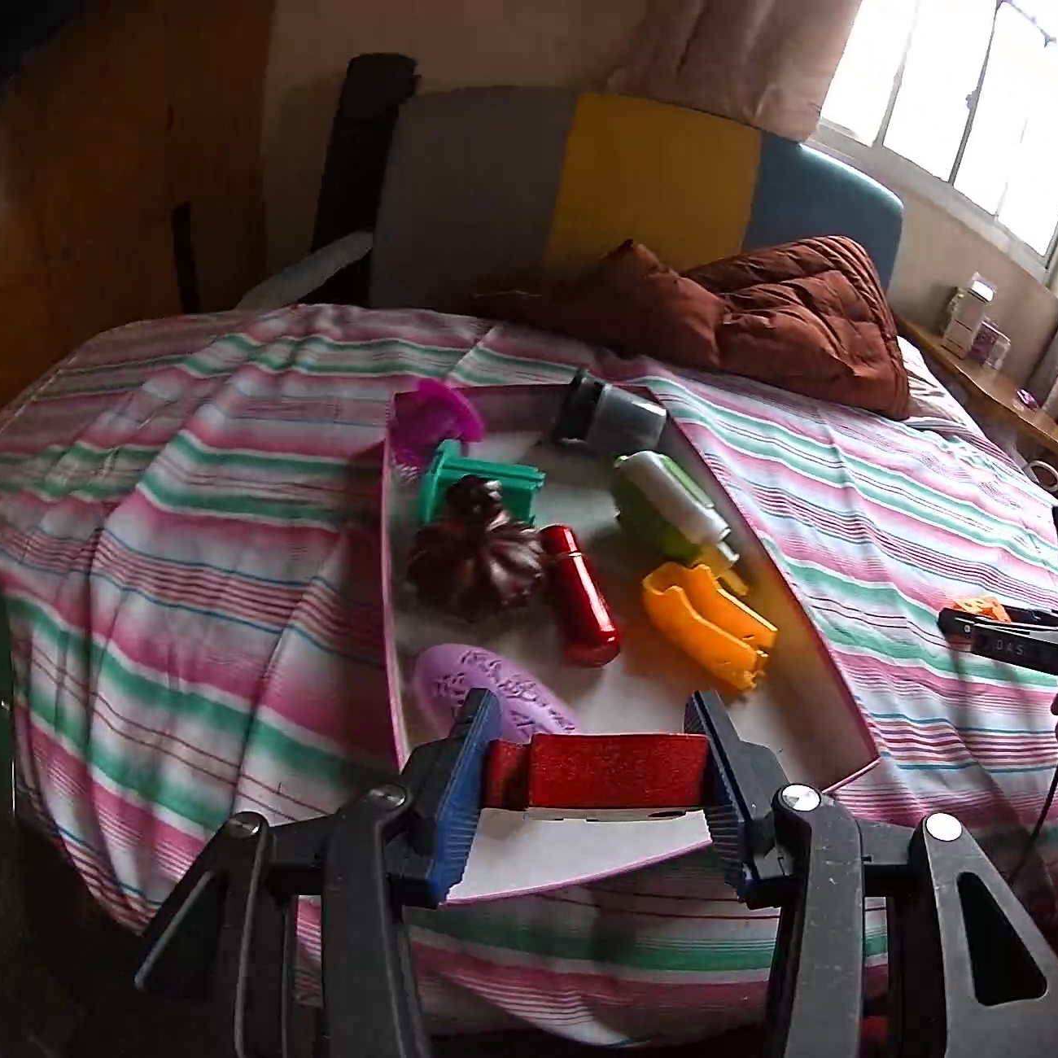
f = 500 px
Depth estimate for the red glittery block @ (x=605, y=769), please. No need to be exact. Approximately 4 in.
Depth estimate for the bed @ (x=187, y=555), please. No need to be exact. Approximately 9 in.
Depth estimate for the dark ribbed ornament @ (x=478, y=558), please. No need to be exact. Approximately 8 in.
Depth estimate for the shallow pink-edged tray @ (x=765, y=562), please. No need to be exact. Approximately 10 in.
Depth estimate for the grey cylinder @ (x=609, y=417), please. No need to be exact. Approximately 12 in.
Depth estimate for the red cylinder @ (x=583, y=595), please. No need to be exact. Approximately 9 in.
